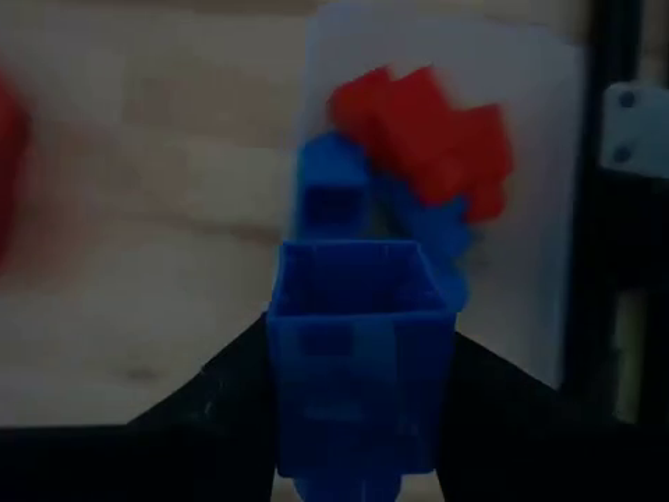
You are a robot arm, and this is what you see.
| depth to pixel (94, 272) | 9.5 in. |
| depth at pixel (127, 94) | 9.7 in. |
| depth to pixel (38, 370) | 9.3 in. |
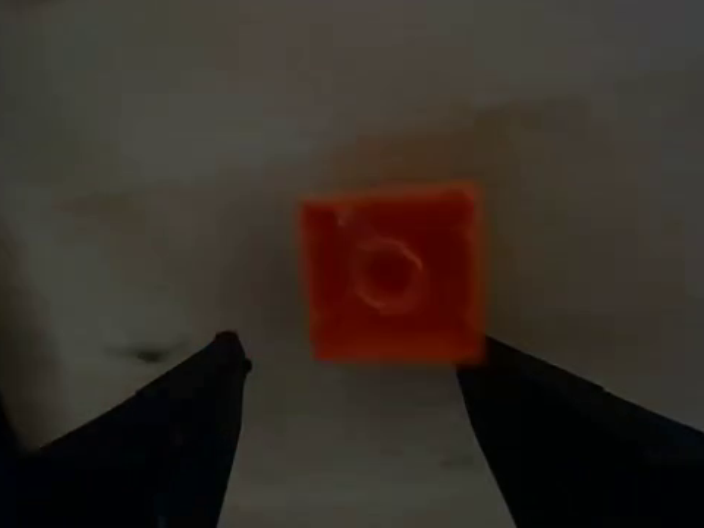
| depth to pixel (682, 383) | 4.3 in. |
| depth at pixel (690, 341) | 4.2 in. |
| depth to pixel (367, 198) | 3.3 in. |
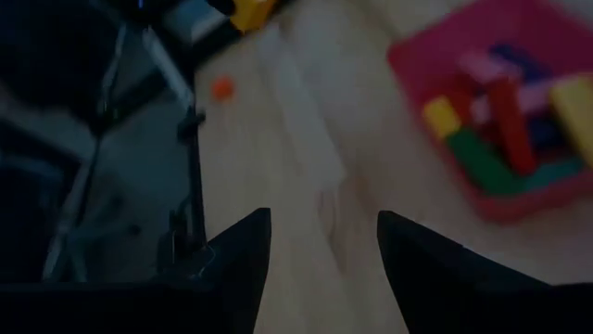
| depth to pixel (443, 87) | 12.3 in. |
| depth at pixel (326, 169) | 13.5 in. |
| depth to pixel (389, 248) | 3.8 in. |
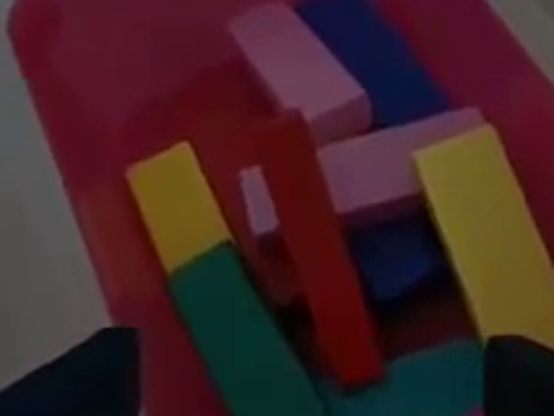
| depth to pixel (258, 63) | 11.2 in. |
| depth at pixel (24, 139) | 12.9 in. |
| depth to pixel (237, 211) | 10.8 in. |
